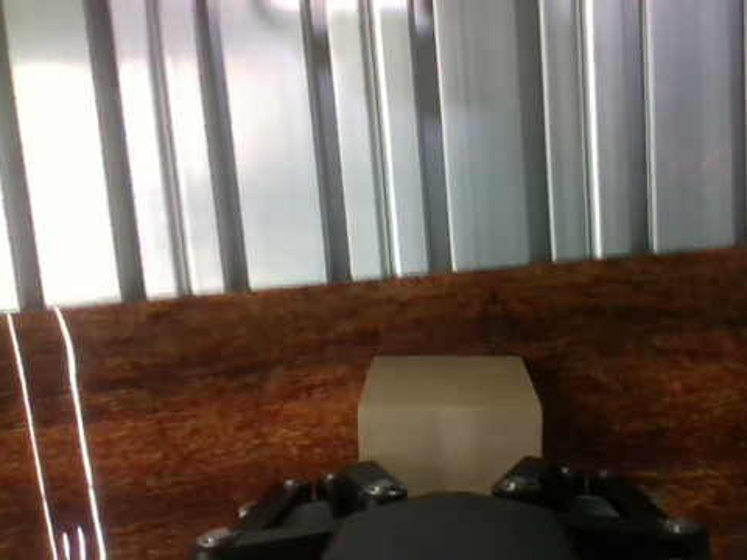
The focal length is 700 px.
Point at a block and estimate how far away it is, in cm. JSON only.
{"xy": [448, 409], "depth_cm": 18.7}
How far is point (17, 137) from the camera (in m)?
0.269
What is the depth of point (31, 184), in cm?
27.1
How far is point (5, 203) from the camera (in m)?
0.272
